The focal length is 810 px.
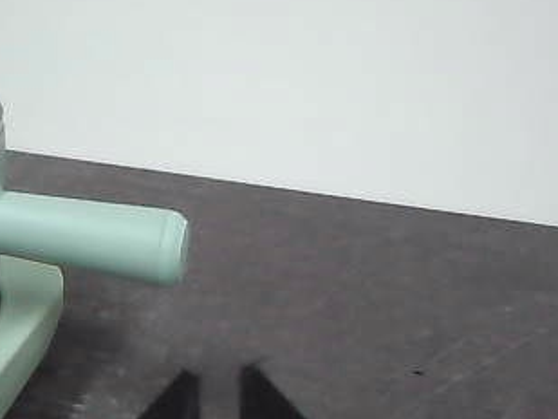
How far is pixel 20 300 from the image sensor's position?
374 mm

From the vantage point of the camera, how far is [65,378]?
42.1 cm

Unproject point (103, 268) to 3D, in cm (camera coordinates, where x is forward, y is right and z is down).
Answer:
(32.2, -7.0, 2.4)

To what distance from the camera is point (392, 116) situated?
72.9 cm

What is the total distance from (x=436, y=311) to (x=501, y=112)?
241 mm

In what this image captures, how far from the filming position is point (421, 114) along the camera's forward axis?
0.726 m

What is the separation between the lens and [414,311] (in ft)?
1.804

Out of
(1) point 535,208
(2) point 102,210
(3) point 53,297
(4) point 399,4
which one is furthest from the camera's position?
(1) point 535,208

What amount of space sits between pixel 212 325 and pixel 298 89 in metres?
0.300

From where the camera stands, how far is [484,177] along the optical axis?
739 mm

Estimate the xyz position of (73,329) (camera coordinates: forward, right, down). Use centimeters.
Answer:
(46.7, -12.0, 7.0)

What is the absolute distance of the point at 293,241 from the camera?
2.097 ft

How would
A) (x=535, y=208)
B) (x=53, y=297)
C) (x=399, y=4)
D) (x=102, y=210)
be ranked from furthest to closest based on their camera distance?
(x=535, y=208), (x=399, y=4), (x=53, y=297), (x=102, y=210)

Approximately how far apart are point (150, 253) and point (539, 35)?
1.616ft

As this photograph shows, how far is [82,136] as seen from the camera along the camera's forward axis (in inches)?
29.74

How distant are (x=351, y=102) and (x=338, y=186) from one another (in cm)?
7.9

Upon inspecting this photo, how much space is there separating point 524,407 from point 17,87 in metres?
0.523

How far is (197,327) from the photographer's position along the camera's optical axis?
0.489 m

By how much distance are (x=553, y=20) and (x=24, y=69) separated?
0.464 meters

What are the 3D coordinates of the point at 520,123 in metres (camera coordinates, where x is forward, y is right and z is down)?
(0.722, 0.208, -0.074)

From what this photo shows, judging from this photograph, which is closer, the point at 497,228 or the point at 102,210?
the point at 102,210
